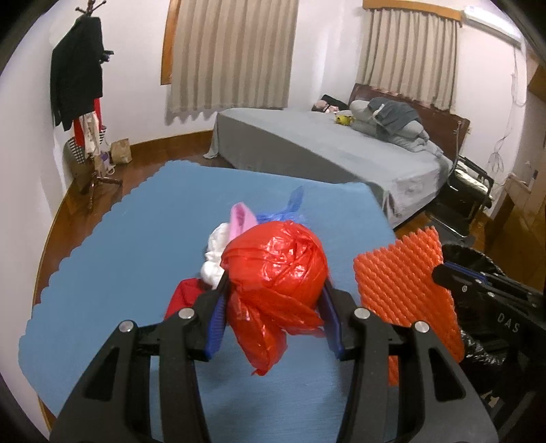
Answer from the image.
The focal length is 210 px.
**Question:** Estimate depth: point x=158, y=152.
**Answer:** 2.06 meters

**Question:** Does point x=336, y=52 lie beyond 5.1 meters of the camera?
**Answer:** no

**Question:** Need the farther of point x=340, y=101 and point x=275, y=72 from the camera.
**Answer:** point x=340, y=101

**Question:** In the actual world, point x=340, y=101 is how far from point x=336, y=52?
**Answer:** 0.93 meters

**Question:** Work out how far point x=275, y=72 is from point x=158, y=152.
**Answer:** 1.78 meters

**Question:** Length of the straight line joining point x=131, y=101 and point x=380, y=125?
**Answer:** 2.48 meters

